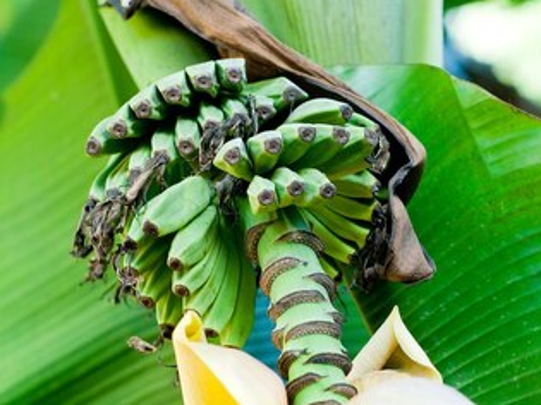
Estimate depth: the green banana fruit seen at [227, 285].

117.7 cm.

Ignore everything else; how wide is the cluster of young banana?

16.3 cm.

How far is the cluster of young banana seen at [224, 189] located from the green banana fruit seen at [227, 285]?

6.0 cm.

